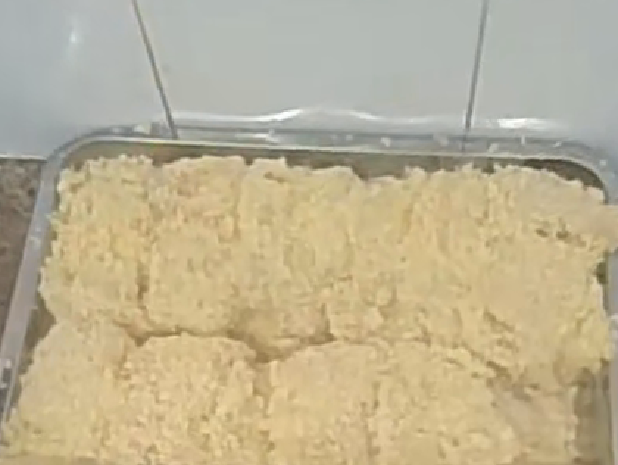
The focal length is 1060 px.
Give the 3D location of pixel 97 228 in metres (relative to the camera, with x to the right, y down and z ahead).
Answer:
(-0.139, -0.002, 0.701)

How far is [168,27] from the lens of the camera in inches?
28.47

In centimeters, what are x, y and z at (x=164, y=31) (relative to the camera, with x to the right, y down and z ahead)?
(-9.7, -13.4, 72.3)

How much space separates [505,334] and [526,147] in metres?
0.14

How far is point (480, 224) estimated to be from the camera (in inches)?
26.70

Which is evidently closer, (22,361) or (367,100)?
(22,361)

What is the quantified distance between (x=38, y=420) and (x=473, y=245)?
28.9 cm

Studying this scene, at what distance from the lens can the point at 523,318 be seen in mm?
639

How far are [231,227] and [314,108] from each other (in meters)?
0.11

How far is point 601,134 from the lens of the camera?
74.6 centimetres

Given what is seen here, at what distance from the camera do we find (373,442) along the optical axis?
24.15 inches

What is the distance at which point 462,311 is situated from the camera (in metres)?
0.66

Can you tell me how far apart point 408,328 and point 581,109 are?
209mm

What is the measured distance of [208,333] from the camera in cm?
66.4

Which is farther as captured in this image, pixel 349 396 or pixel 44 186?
pixel 44 186

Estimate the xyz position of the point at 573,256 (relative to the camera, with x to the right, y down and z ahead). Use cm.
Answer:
(16.6, 1.6, 66.4)

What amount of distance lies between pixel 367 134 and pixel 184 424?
236 millimetres

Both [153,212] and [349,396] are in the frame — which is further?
[153,212]

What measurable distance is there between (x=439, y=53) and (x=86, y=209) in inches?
10.34

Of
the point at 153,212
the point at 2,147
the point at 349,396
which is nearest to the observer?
the point at 349,396

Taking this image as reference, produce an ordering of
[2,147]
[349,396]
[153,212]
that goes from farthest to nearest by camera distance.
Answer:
[2,147] → [153,212] → [349,396]

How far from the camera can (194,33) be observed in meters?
0.73

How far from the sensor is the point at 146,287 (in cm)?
67.9
